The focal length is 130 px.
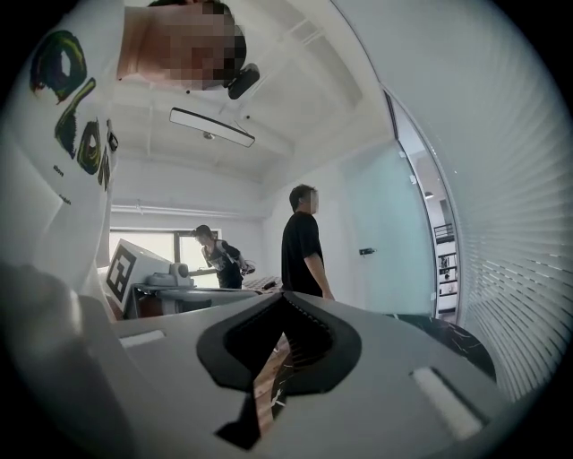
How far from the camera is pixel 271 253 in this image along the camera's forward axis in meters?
3.108

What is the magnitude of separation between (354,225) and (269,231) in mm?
1965

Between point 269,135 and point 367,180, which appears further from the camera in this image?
point 269,135

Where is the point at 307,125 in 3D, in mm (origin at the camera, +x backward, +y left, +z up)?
(-2461, -442, 2158)

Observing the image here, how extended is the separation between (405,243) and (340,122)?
91.86 inches

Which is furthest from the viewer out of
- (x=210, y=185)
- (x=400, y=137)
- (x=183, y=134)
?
(x=210, y=185)

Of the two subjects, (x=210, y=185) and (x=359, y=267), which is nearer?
(x=359, y=267)

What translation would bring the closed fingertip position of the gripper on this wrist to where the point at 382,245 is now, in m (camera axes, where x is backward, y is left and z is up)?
(-1.446, -1.269, -0.190)

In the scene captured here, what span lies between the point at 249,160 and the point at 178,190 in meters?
1.732

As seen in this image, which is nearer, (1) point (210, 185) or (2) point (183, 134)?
(2) point (183, 134)

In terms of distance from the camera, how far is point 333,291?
1977 mm

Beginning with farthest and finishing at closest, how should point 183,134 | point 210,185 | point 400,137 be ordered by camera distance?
point 210,185 > point 183,134 > point 400,137

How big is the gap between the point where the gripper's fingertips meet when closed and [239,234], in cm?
326.9

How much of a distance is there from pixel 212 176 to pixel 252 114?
1.581m

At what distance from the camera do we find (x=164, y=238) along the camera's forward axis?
225.2 centimetres

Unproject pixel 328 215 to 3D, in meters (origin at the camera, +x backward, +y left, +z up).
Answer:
(-2.163, -0.681, 0.182)

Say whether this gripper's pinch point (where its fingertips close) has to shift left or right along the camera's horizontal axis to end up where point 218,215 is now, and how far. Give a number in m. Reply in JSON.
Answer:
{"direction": "left", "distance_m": 1.472}

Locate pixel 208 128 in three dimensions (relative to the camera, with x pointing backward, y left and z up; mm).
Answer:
(-1483, 1094, 1366)

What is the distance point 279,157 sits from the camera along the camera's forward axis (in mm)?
3127

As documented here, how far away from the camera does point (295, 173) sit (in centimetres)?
276.3

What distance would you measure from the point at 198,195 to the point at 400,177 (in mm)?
3498

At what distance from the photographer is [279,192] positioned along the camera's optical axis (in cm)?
305.5

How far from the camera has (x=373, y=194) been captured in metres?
1.670

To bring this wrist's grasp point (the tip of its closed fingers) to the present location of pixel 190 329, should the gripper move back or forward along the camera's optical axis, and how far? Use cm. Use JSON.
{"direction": "back", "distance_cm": 5.9}

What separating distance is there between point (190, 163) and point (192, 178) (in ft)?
1.328

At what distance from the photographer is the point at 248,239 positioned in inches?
128.25

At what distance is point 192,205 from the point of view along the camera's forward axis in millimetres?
2360
